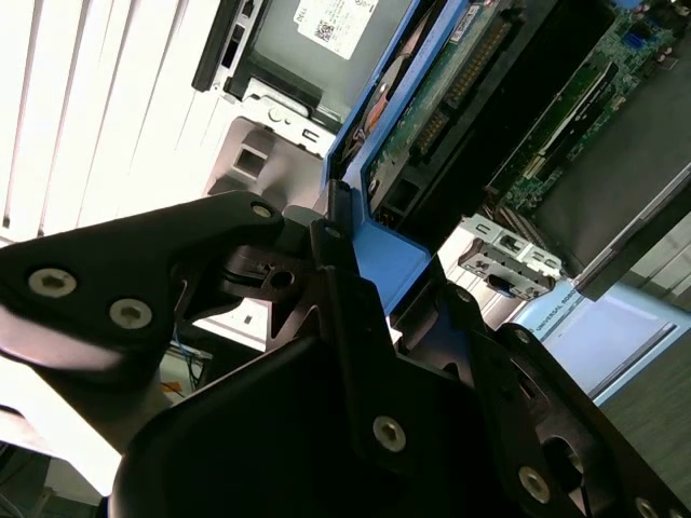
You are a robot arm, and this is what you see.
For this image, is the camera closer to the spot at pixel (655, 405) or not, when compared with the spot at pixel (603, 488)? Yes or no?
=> No.
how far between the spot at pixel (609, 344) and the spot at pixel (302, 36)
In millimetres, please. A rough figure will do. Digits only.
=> 554
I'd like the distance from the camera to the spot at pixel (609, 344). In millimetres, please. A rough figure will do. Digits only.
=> 573
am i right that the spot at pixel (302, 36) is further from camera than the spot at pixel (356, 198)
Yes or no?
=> Yes.
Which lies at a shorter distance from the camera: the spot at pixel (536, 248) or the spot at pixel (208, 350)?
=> spot at pixel (536, 248)
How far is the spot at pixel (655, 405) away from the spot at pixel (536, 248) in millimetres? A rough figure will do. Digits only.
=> 2107
